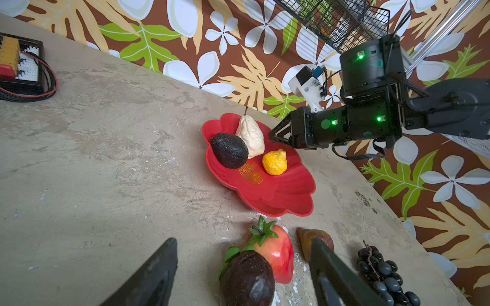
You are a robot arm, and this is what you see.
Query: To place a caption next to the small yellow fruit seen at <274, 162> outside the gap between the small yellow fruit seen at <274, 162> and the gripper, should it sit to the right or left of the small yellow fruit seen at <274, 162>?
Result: right
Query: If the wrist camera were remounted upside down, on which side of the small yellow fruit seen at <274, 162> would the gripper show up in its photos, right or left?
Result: right
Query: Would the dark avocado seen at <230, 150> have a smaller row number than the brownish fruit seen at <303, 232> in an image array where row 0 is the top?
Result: yes
